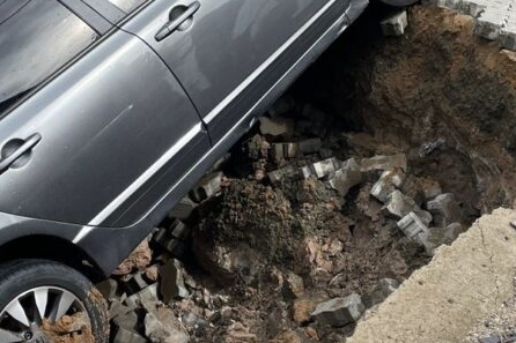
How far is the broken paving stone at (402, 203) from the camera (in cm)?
548.4
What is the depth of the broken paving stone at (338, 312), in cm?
482.8
